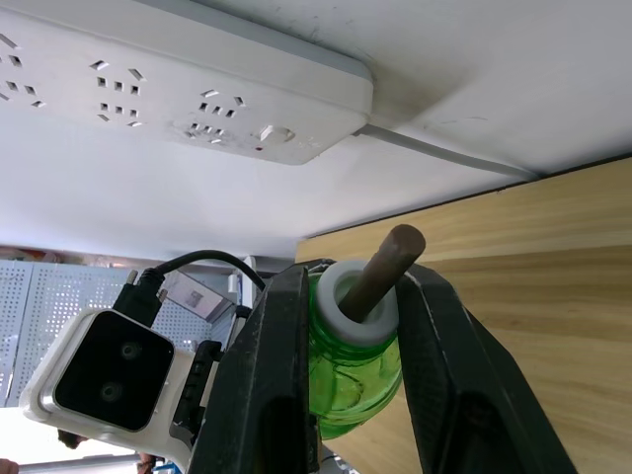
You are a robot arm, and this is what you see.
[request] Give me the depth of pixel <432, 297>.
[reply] 76 millimetres
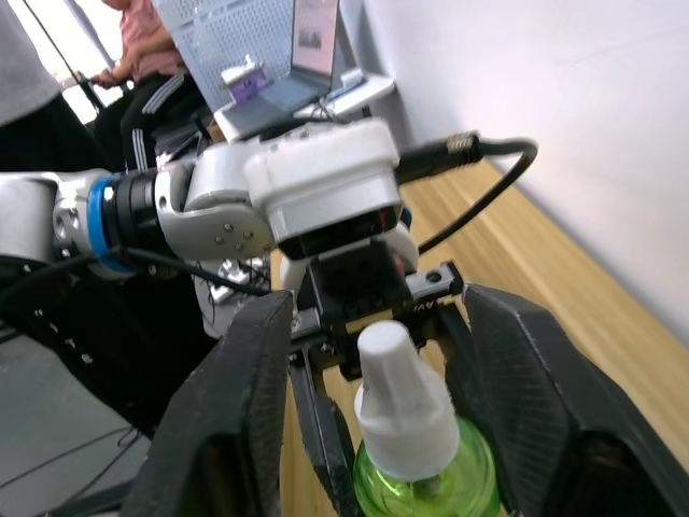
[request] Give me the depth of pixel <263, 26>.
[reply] 1084 millimetres
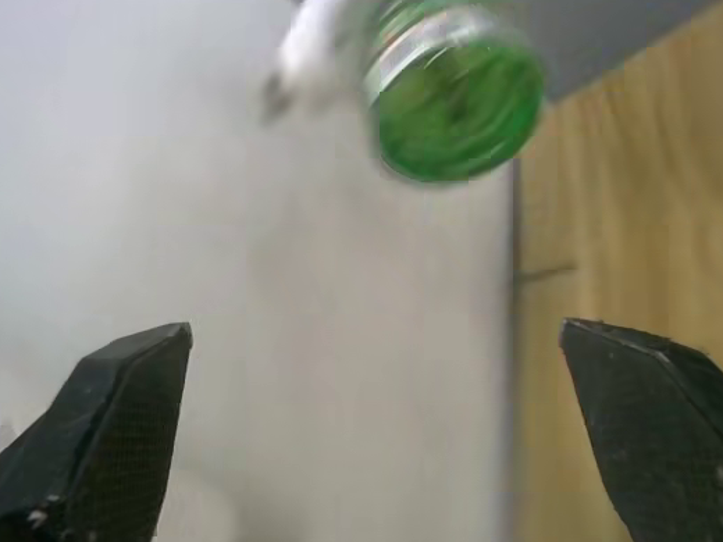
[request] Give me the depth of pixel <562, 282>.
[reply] 388 millimetres
